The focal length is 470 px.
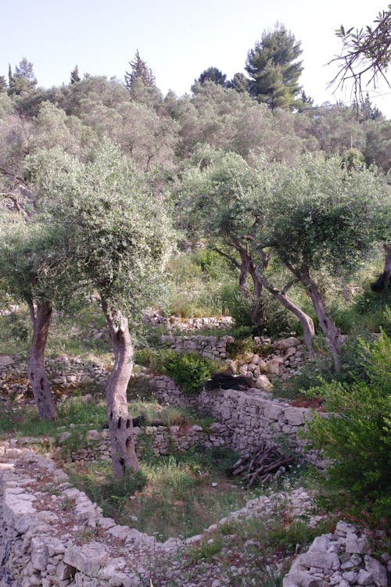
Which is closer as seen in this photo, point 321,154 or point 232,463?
point 232,463

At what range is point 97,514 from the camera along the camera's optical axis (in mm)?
7652

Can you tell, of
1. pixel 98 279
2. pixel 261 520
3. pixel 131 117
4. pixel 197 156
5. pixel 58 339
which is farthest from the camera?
pixel 131 117

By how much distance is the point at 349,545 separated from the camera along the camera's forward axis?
15.4ft

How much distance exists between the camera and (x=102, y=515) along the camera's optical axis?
26.6 ft

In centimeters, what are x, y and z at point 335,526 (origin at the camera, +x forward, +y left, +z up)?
(535, -160, -268)

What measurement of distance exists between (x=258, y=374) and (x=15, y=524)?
9.09 metres

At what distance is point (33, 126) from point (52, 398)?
2415cm

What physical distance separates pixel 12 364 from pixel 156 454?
6.48 metres

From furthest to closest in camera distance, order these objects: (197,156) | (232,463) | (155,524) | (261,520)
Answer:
(197,156), (232,463), (155,524), (261,520)

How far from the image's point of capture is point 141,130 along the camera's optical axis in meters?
32.9

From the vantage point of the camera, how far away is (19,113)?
1694 inches

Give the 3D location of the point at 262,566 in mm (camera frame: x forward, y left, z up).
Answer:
(5379, -772, -3153)

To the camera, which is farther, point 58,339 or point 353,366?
point 58,339

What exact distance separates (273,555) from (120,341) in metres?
6.03

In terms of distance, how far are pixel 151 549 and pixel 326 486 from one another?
2.90 metres

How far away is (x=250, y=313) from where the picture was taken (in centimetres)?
1708

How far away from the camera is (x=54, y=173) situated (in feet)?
36.6

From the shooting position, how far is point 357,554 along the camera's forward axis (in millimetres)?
4648

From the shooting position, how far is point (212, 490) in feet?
31.9

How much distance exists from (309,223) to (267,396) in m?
4.82

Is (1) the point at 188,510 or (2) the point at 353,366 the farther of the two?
(2) the point at 353,366

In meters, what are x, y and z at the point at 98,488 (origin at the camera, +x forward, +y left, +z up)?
(9.30, 1.95, -3.89)
